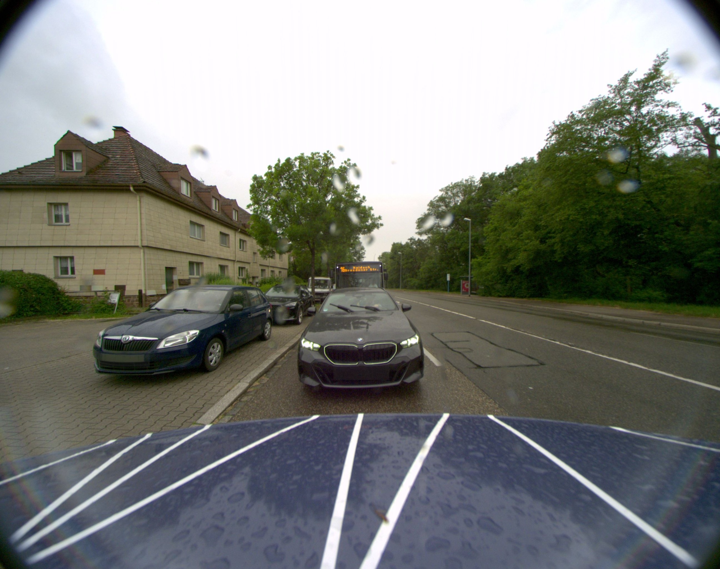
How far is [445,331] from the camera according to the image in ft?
28.2

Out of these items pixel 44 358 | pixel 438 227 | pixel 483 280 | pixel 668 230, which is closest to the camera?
pixel 44 358

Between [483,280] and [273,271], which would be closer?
[483,280]

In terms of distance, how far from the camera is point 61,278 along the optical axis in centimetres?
1301

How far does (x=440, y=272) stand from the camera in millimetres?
49324

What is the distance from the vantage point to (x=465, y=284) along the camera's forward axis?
39617 mm

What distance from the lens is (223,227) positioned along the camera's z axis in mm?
20509

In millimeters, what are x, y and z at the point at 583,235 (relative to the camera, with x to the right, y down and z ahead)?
(13276, -3073, 15089)

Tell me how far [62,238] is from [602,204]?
28067mm

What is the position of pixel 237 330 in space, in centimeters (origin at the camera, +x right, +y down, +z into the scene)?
(-248, 87, 508)

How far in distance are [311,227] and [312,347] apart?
34.1ft

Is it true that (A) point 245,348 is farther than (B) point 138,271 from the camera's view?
No

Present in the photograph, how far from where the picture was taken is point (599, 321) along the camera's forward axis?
1113 cm

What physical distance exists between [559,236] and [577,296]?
5.19 meters

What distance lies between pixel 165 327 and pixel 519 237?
27131 mm

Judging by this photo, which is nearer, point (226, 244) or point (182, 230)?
point (182, 230)

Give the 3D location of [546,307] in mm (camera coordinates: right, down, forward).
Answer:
(13206, 1415, 18036)

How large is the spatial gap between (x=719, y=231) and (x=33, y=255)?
106 ft

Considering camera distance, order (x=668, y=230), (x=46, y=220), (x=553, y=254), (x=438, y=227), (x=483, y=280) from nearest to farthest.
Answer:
(x=46, y=220), (x=668, y=230), (x=553, y=254), (x=483, y=280), (x=438, y=227)

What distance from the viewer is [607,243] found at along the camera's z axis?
57.4 ft

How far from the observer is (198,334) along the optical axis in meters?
4.09

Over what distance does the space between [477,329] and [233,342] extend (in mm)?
7495

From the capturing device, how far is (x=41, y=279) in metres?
11.1
